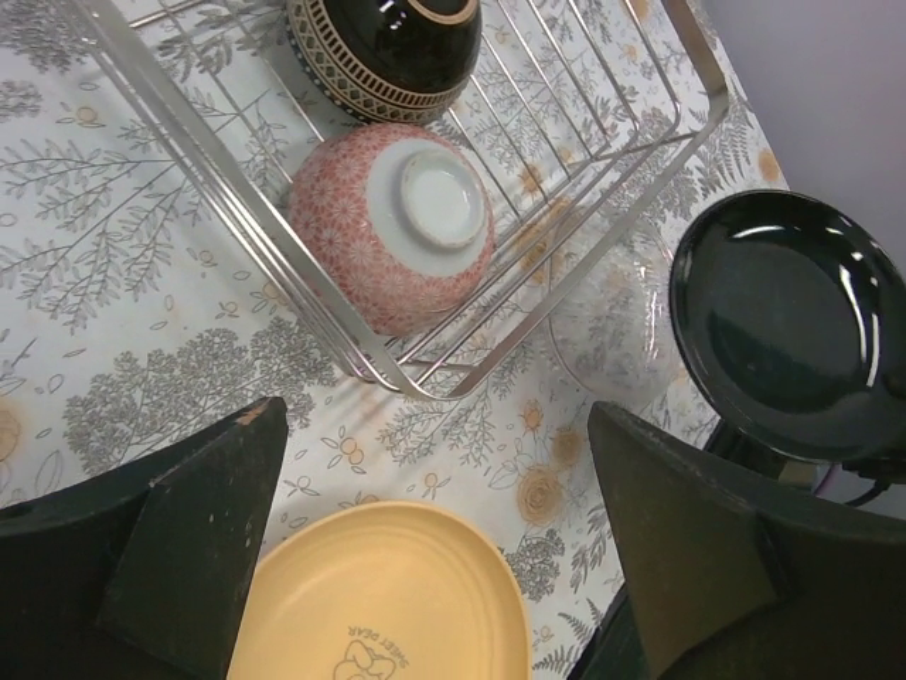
(1) Sideways, where's the pink-patterned bowl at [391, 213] compared to the fingertips?
Solution: Estimate: 2.3 cm left.
(2) How far is the dish rack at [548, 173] from the end of the gripper fingers?
Solution: The dish rack is 31.7 cm away.
(3) 7.1 cm forward along the gripper axis — would that still leave it short of the pink-patterned bowl?
Solution: yes
